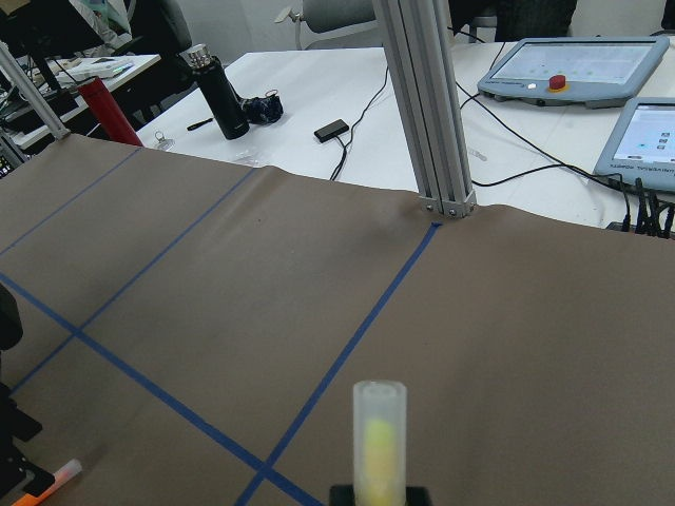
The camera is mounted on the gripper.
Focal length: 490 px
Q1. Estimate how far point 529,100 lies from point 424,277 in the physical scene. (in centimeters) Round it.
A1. around 56 cm

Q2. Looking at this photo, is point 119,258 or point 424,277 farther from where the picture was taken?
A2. point 119,258

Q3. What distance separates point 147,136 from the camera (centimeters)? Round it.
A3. around 145 cm

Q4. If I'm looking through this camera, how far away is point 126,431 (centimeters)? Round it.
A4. around 54 cm

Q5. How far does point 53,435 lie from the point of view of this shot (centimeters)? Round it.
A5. around 57 cm

